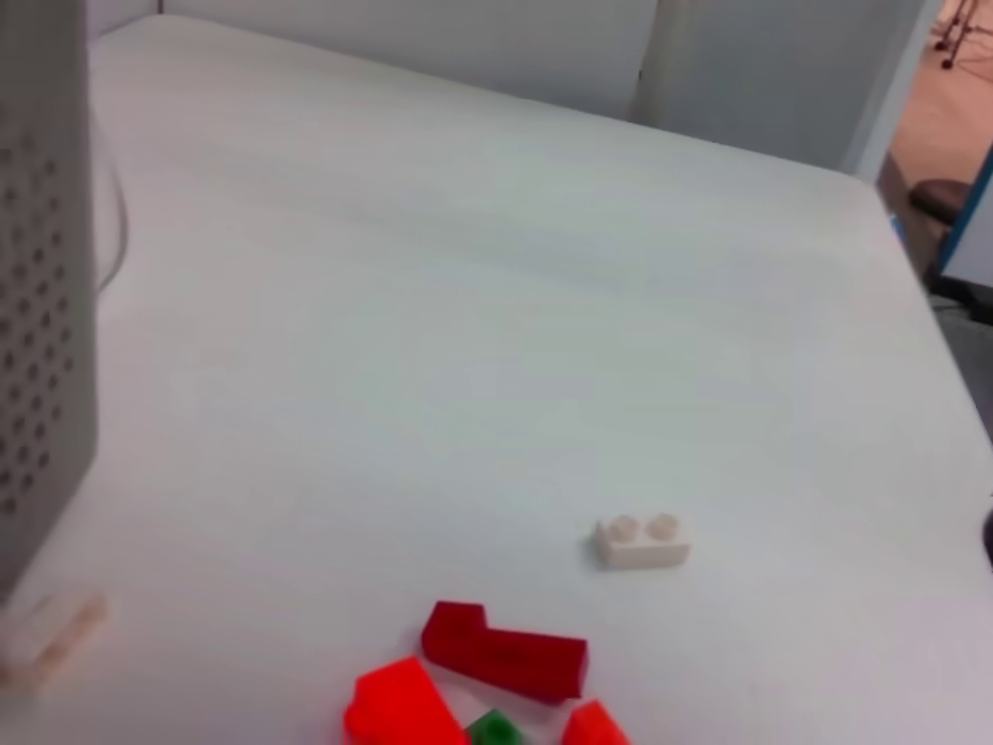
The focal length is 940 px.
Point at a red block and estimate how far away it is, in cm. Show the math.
Pixel: (536, 666)
Edges: (426, 624), (584, 678)
Apparent span = sqrt((584 - 426)**2 + (678 - 624)**2) = 167 px
Actual span ~ 4.9 cm
Depth = focal length * actual span / apparent span = 940 * 4.9 / 167 = 27.6 cm
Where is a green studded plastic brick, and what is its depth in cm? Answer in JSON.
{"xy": [487, 722], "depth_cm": 26.1}
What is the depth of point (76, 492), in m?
0.320
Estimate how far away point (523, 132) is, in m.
0.701
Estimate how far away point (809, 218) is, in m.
0.658
